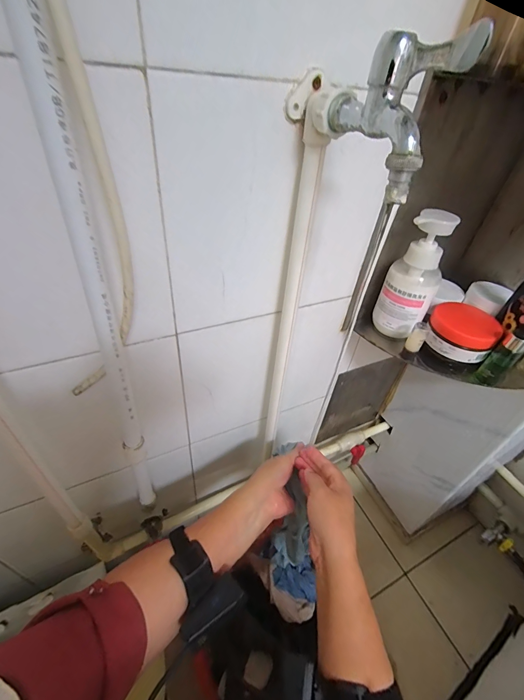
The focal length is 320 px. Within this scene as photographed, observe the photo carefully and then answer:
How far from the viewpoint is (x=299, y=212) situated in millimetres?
345

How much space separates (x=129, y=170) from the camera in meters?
0.28

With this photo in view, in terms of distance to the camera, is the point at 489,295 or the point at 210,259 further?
the point at 489,295

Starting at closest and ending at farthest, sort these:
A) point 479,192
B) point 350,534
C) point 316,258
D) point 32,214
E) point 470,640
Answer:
point 32,214
point 350,534
point 316,258
point 479,192
point 470,640

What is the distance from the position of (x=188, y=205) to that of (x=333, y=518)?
0.37 meters

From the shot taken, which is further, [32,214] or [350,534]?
[350,534]

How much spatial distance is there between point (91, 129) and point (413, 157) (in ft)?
0.70

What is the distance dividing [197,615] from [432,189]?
0.59 metres

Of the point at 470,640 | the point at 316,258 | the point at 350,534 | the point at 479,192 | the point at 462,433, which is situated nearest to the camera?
the point at 350,534

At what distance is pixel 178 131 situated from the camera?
0.27 m

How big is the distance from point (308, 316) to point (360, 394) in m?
0.36

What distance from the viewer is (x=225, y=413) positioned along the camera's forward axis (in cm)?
57.4

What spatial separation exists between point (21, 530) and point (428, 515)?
86.8cm

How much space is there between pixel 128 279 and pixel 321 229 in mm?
240

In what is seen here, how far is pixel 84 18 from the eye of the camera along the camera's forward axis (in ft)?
0.68

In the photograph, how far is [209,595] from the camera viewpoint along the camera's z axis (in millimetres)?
349

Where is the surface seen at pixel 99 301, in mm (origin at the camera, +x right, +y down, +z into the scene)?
(-140, -42, 275)

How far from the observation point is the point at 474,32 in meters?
0.19

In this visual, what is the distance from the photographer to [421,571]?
859mm

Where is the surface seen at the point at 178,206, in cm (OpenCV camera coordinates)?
(-8.1, -13.9, 30.9)

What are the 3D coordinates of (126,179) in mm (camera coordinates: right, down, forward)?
(-119, -150, 280)

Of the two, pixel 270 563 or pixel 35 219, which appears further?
pixel 270 563

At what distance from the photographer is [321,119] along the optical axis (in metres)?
0.27
